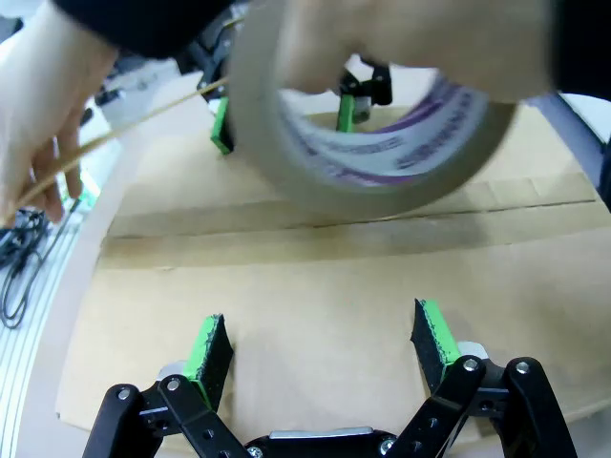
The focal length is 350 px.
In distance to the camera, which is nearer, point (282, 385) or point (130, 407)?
point (130, 407)

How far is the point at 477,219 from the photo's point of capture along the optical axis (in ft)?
0.60

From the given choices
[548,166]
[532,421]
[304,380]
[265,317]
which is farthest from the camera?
[548,166]

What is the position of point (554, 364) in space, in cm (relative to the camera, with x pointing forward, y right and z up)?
(11.7, 10.9, -5.7)

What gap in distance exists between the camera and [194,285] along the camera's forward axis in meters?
0.17

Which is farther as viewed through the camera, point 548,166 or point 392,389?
point 548,166

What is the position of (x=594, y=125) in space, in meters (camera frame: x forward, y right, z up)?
(1.601, 1.858, 0.693)

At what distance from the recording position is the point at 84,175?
554mm

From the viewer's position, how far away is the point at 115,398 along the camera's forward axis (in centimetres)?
9.1

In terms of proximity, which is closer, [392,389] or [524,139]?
[392,389]

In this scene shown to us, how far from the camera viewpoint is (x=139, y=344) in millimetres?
152

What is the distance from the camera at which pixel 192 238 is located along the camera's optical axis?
7.66 inches

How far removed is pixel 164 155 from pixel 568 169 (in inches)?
12.41

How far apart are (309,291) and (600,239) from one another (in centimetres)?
17.1

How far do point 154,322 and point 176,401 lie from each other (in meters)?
0.08

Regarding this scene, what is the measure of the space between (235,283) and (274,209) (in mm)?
60

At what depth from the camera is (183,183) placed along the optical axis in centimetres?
24.1

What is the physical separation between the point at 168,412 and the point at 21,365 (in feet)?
1.87

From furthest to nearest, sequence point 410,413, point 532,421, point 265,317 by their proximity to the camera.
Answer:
point 265,317 > point 410,413 > point 532,421

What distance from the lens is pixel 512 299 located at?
0.462ft

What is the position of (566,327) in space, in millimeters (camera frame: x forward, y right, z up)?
(126, 122, -44)

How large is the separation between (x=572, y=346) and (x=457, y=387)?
0.08 metres

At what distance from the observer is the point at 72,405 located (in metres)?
0.13
